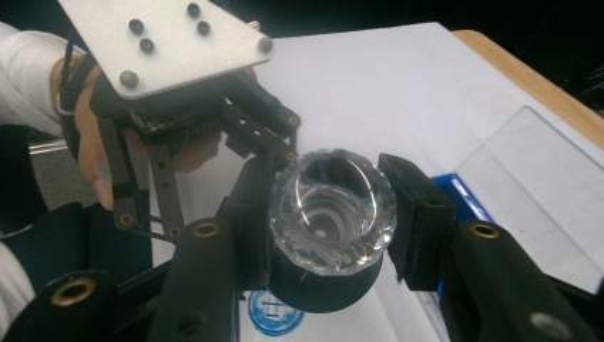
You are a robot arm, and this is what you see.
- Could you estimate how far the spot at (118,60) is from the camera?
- 4.1 inches
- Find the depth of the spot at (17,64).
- 8.3 inches
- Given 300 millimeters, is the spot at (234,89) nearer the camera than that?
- yes
